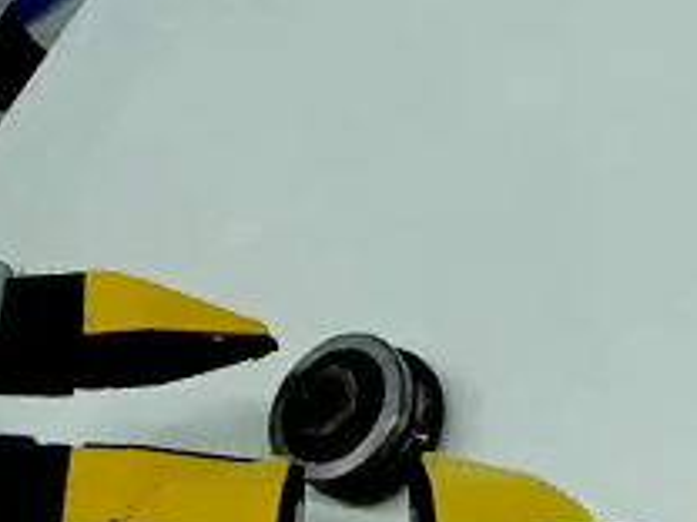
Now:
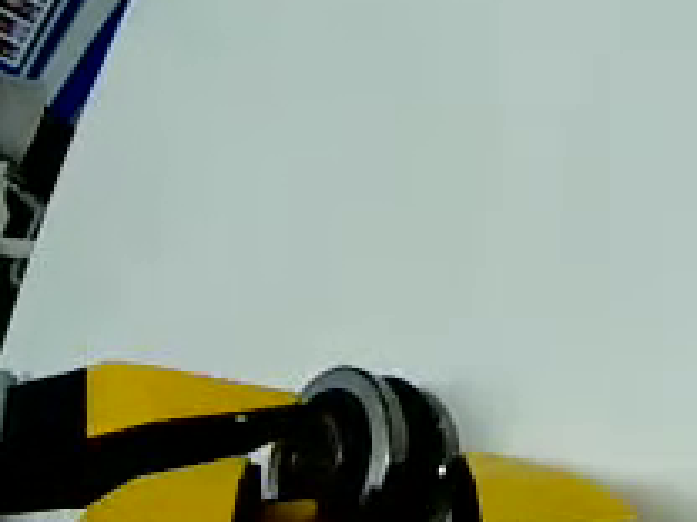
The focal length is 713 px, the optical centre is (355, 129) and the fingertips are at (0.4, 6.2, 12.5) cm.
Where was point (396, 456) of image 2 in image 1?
[403, 417]
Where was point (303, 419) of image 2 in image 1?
[317, 371]
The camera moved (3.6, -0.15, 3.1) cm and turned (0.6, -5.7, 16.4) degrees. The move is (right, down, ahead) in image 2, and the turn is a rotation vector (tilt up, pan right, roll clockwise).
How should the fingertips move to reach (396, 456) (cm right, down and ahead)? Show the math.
Match in image 1: (403, 417)
Lens distortion: large, but it has little effect on this depth
Without the rotation = (403, 417) rotated by (-0.6, 5.7, -16.4) degrees = (557, 395)
Parallax in x = 557 − 396 = 161 px
Pixels from centre = 557 − 355 = 202 px
Depth = (focal length × move right − pixels from centre × move ahead) ÷ parallax = (713 × 3.6 − 202 × 3.1) ÷ 161 = (2566.8 − 626.2) ÷ 161 = 1940.6 ÷ 161 = 12.1 cm
Right of the camera ≈ 0.8 cm
Down from the camera ≈ 6.0 cm
Offset = (right, down, depth) − fingertips = (0.8, 6.0, 12.1) − (0.4, 6.2, 12.5) = (0.4, -0.2, -0.4) cm
Between the fingers? yes
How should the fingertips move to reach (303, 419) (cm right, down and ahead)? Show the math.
Match in image 1: (317, 371)
Lens distortion: large, but it has little effect on this depth
Without the rotation = (317, 371) rotated by (-0.6, 5.7, -16.4) degrees = (459, 371)
Parallax in x = 459 − 303 = 156 px
Pixels from centre = 459 − 355 = 104 px
Depth = (focal length × move right − pixels from centre × move ahead) ÷ parallax = (713 × 3.6 − 104 × 3.1) ÷ 156 = (2566.8 − 322.4) ÷ 156 = 2244.4 ÷ 156 = 14.4 cm
Right of the camera ≈ -1.1 cm
Down from the camera ≈ 6.3 cm
Offset = (right, down, depth) − fingertips = (-1.1, 6.3, 14.4) − (0.4, 6.2, 12.5) = (-1.5, 0.1, 1.9) cm
Between the fingers? no
